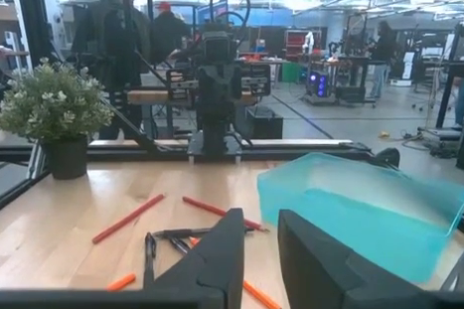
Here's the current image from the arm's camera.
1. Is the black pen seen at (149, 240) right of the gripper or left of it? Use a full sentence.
In the photo, the black pen seen at (149, 240) is found to the left of the gripper.
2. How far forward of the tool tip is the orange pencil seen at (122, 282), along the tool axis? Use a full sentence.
Depth-wise, along the approach, the orange pencil seen at (122, 282) lies in front of the fingers by 0.195 m.
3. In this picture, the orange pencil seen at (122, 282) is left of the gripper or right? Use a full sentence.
The orange pencil seen at (122, 282) lies to the gripper's left.
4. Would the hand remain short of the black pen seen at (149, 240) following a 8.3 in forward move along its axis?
Yes
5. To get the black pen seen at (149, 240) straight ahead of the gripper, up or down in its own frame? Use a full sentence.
To aim directly at the black pen seen at (149, 240), the end effector must shift, in its own frame, down.
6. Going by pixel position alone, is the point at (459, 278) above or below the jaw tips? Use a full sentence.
The point at (459, 278) appears below the jaw tips in the image.
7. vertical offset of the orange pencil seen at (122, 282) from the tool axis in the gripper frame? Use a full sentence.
The up/down move of the end effector in its own frame that lines it up with the orange pencil seen at (122, 282) is 0.182 m down.
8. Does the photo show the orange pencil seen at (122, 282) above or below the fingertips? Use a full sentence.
In the photo, the orange pencil seen at (122, 282) is below the fingertips.
